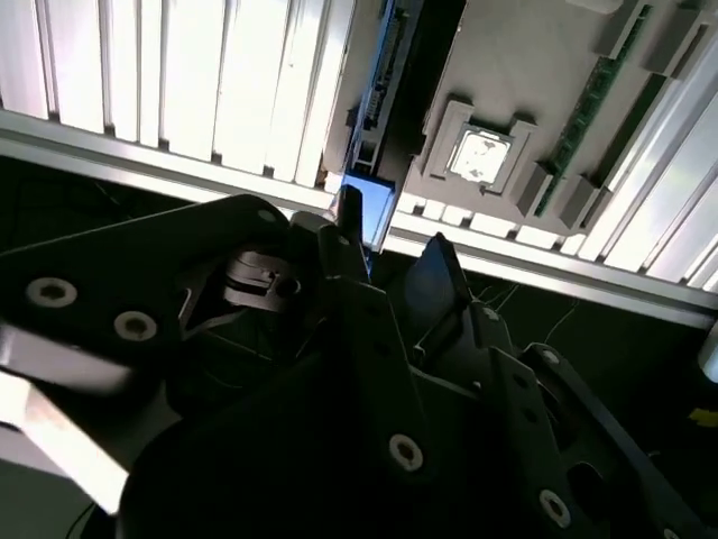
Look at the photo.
From where this photo was taken, how far away is point [157, 410]?
Answer:
68 mm
Estimate the distance between the camera and point [525, 198].
Answer:
322 mm
Please compare point [581, 372] and point [681, 519] and say which is nearer to the camera.
Answer:
point [681, 519]
At what distance from the camera does point [597, 48] appear?
Answer:
276 mm
Could you estimate how far point [591, 326] is from the camera?
Answer:
1481 mm
Straight-line distance, point [597, 48] to point [591, 326]?
Answer:
1403 mm
